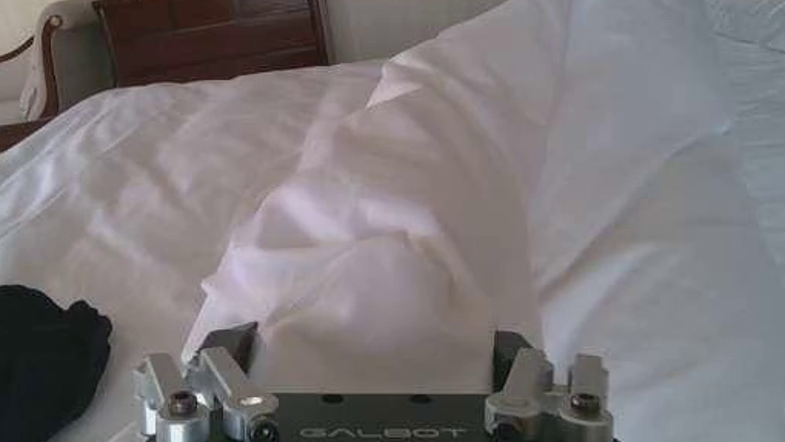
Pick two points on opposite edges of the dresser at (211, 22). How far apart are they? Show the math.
True size ≈ 114.2 cm
Edges: (107, 38), (318, 7)
Size in the image = √((318 - 107)² + (38 - 7)²) = 213 px
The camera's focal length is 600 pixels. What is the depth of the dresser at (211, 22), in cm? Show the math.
Depth = focal length · true size / size in the image = 600 · 114.2 / 213 = 321.7 cm
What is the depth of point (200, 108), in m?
1.35
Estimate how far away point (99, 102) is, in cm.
164.7
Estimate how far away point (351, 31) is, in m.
3.57
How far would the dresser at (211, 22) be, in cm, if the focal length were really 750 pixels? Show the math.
Depth = focal length · true size / size in the image = 750 · 114.2 / 213 = 402.1 cm
